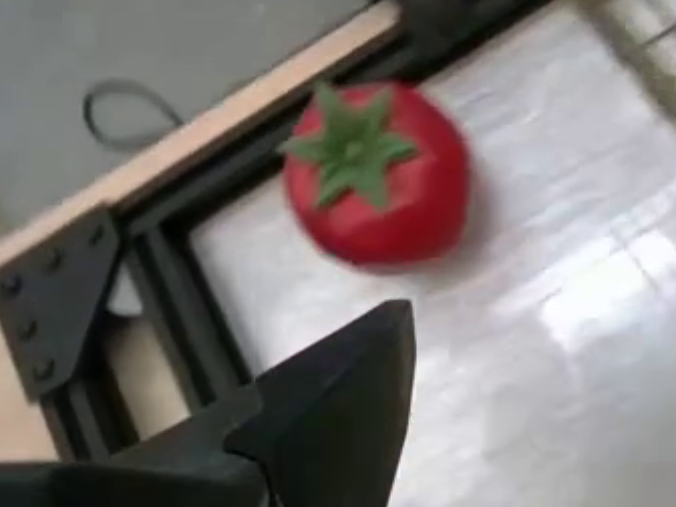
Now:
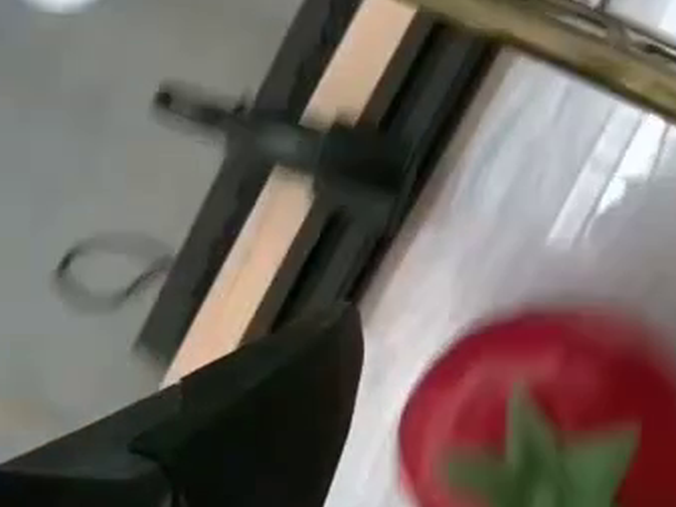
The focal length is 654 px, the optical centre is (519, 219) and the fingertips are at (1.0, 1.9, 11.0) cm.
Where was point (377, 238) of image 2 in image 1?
[422, 63]
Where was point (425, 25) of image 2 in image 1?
out of view
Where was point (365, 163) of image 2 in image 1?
[441, 14]
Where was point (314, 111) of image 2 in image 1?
out of view
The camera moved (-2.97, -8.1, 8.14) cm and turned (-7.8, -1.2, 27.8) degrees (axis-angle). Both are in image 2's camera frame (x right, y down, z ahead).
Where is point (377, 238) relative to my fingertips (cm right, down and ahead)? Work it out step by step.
Same point in image 1: (422, 63)
Lens distortion: small
Without the rotation = (422, 63) rotated by (7.8, 1.2, -27.8) degrees = (347, 33)
Parallax in y = 33 - 238 = -205 px
Pixels from centre = 33 - 219 = -186 px
Depth = (focal length · move down - pixels from centre · move ahead) / parallax = (654 · (-8.1) - (-186) · 8.14) / (-205) = (-5297.4 - (-1514.04)) / (-205) = -3783.36 / (-205) = 18.5 cm
Right of the camera = (x - centre x) · depth / focal length = (377 - 519) · 18.5 / 654 = -4.0 cm
Down from the camera = (y - centre y) · depth / focal length = (238 - 219) · 18.5 / 654 = 0.5 cm
Offset = (right, down, depth) - fingertips = (-4.0, 0.5, 18.5) - (1.0, 1.9, 11.0) = (-5.0, -1.4, 7.5) cm
Would the fingertips close on that exact spot? no
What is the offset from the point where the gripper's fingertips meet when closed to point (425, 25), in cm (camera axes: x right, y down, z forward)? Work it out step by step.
Same point in image 1: out of view, so can't triangulate
Depth ≈ 18.1 cm
Right of the camera = (x - centre x) · depth / focal length = (425 - 519) · 18.1 / 654 = -2.6 cm
Down from the camera = (y - centre y) · depth / focal length = (25 - 219) · 18.1 / 654 = -5.4 cm
Offset = (right, down, depth) - fingertips = (-2.6, -5.4, 18.1) - (1.0, 1.9, 11.0) = (-3.6, -7.3, 7.1) cm
Would the fingertips close on that exact spot? no
